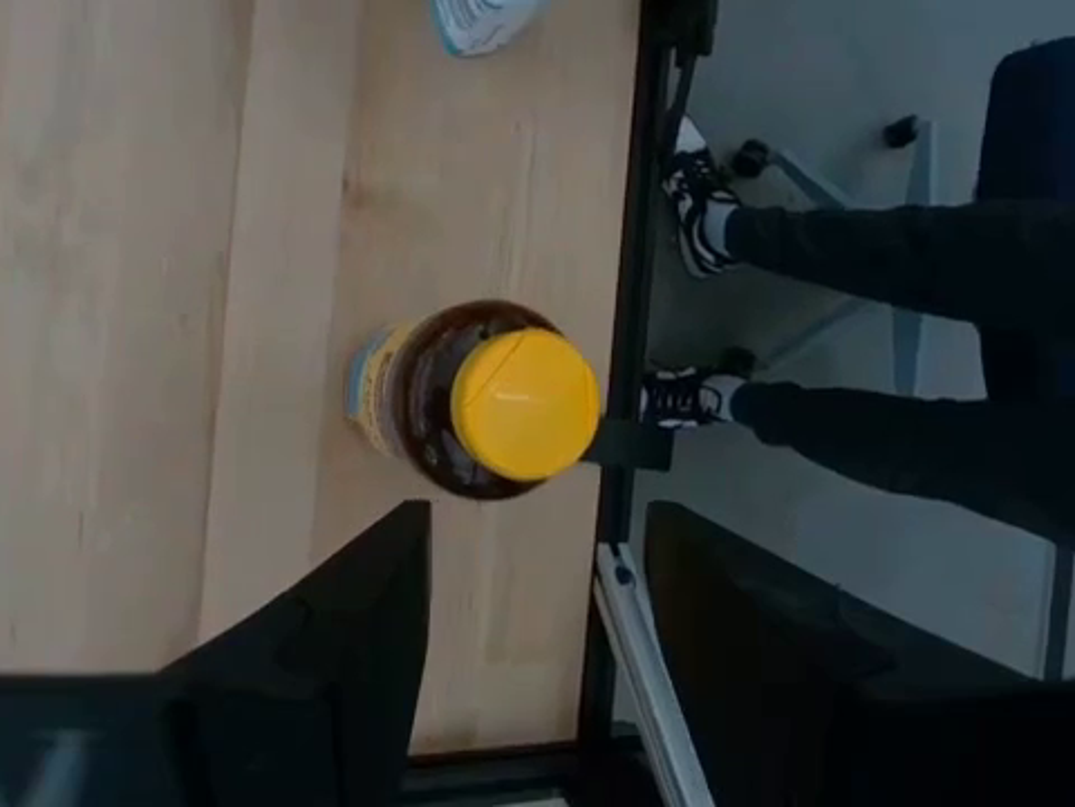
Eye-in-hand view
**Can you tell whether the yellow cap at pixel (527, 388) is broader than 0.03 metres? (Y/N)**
Y

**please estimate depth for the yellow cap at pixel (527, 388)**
22.8 centimetres

